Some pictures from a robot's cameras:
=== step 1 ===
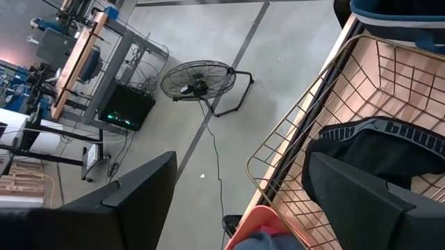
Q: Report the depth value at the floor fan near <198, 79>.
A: 5.4 feet.
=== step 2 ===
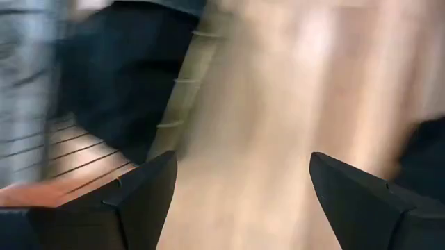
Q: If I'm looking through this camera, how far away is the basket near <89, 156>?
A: 1.0 feet.
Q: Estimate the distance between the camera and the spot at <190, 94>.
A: 0.9 feet.
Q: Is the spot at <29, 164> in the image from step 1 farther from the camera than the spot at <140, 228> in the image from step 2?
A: Yes.
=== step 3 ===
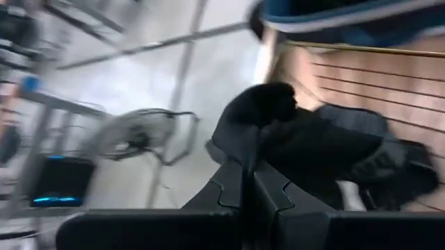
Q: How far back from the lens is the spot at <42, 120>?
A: 7.6 feet.
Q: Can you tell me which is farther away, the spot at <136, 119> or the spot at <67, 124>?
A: The spot at <67, 124>.
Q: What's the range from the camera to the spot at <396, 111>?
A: 0.9 feet.
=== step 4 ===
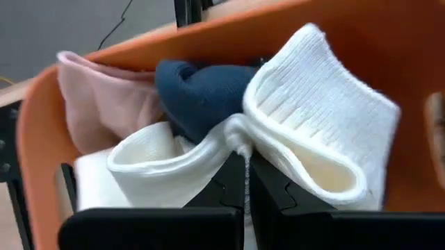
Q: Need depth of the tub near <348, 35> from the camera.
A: 0.4 feet.
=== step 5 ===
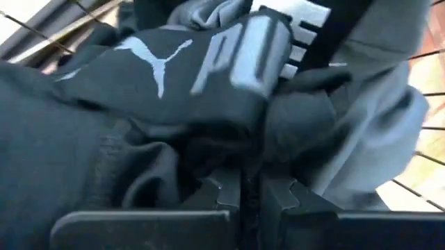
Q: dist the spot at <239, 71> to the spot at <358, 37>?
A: 0.2 feet.
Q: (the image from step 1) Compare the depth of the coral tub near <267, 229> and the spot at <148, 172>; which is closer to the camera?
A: The spot at <148, 172>.
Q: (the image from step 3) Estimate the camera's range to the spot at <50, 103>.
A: 7.7 feet.
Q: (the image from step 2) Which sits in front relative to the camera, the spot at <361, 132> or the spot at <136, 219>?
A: The spot at <136, 219>.
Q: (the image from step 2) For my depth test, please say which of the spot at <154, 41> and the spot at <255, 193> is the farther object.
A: The spot at <255, 193>.
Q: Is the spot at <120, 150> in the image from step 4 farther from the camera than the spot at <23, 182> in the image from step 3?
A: No.
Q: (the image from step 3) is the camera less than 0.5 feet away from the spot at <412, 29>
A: No.
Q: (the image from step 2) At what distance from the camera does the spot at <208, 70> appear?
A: 0.9 feet.
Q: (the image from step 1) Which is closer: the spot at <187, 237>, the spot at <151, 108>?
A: The spot at <187, 237>.
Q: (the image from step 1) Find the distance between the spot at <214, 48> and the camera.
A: 7.8 feet.
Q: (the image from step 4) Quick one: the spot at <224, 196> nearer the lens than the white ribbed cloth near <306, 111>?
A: Yes.
